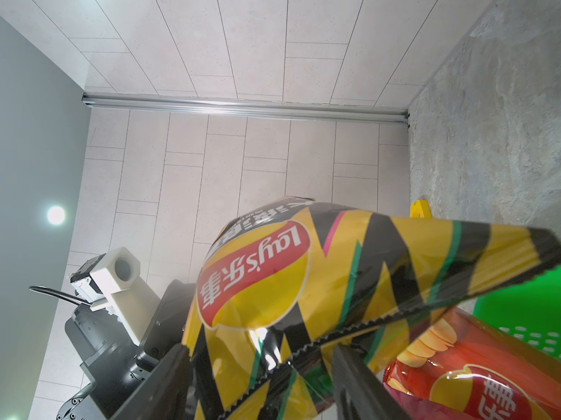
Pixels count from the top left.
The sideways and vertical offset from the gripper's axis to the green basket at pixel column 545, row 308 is 254mm to the right and 76mm down.
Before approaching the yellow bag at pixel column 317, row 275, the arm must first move 21mm to the right and 30mm up.
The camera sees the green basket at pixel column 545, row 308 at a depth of 215mm.
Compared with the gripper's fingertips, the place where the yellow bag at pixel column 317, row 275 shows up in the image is higher.
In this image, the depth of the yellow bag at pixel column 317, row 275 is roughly 90mm.
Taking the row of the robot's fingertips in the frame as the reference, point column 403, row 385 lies below it.
